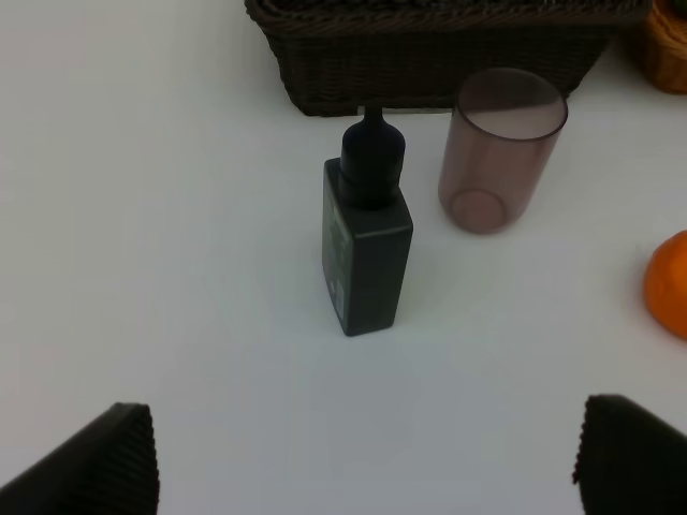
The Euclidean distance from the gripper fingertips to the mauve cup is 296 mm.
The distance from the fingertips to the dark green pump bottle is 221 mm.
